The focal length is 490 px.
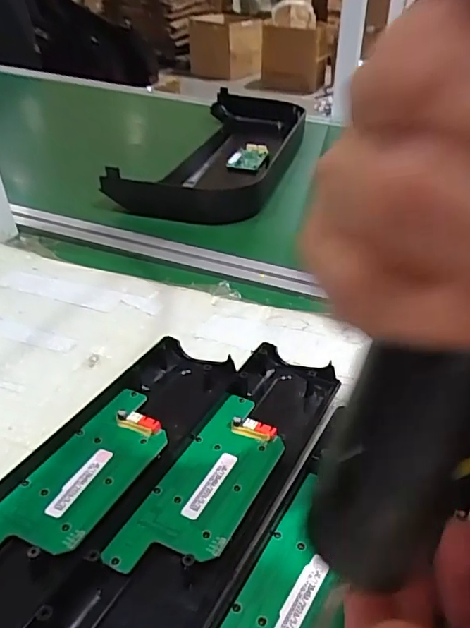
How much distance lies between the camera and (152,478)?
0.944 feet

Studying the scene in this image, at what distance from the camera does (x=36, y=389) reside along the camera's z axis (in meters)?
0.366

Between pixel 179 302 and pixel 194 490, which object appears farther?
pixel 179 302

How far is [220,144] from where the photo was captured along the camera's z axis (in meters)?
0.896

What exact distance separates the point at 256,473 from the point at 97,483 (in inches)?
3.64

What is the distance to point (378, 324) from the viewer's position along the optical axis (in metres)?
0.118

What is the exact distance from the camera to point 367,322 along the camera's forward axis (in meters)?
0.120

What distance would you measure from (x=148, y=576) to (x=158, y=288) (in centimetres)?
28.6

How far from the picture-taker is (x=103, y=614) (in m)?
0.227

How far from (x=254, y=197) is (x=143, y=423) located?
1.272 ft

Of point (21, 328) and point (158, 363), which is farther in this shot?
point (21, 328)

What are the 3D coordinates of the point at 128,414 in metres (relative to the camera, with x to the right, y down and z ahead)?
(-0.068, 0.067, 0.322)

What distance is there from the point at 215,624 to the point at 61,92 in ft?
4.323

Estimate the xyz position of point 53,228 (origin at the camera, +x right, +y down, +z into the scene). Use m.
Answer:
(-0.204, -0.092, 0.601)

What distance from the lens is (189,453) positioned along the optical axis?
30.2 centimetres

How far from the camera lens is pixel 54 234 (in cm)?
59.1

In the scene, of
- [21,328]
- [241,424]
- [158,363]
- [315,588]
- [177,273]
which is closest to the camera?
[315,588]

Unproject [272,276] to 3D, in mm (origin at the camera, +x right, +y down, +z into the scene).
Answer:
(41, -37, 519)

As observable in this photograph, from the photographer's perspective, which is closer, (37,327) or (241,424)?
(241,424)

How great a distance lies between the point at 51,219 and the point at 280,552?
506mm

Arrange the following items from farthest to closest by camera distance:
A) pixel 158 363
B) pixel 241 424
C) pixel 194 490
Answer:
pixel 158 363
pixel 241 424
pixel 194 490

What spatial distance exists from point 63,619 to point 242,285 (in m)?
0.340

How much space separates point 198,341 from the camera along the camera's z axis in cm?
41.6
